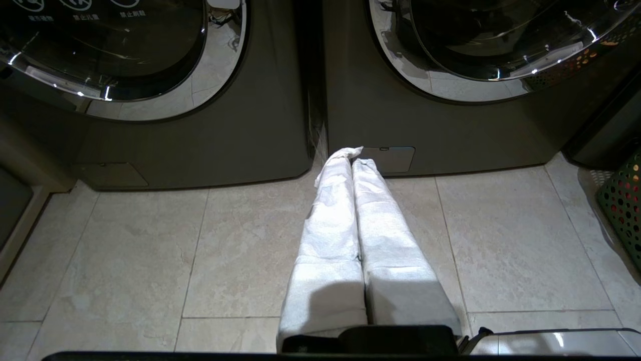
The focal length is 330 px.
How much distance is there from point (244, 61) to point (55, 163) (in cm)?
69.2

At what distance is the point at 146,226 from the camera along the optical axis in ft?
3.140

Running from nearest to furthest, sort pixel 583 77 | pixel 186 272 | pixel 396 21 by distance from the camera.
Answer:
pixel 396 21
pixel 583 77
pixel 186 272

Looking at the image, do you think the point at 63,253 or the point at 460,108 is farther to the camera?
the point at 63,253

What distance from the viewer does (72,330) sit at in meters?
0.804

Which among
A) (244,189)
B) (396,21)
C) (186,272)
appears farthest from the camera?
(244,189)

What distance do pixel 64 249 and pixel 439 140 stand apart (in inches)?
43.02

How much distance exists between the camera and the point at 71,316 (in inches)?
32.50

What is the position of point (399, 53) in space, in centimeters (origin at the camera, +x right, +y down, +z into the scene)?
(15.2, -24.4, 61.8)

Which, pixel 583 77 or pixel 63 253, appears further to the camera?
pixel 63 253

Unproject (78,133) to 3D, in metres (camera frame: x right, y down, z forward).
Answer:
(-0.589, -0.118, 0.792)

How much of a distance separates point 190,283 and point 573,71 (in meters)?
1.006

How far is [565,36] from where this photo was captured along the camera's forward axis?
24.44 inches

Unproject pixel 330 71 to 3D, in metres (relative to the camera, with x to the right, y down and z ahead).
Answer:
(0.022, -0.233, 0.692)

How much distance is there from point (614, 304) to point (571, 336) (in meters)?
0.400

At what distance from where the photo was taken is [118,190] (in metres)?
1.026

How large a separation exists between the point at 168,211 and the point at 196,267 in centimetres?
21.8

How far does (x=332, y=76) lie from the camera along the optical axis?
27.51 inches

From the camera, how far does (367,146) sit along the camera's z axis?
33.64 inches

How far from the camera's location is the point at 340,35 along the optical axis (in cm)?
61.3

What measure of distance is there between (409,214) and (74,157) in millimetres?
922

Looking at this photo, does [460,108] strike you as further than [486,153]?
No

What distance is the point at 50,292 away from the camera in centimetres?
86.9
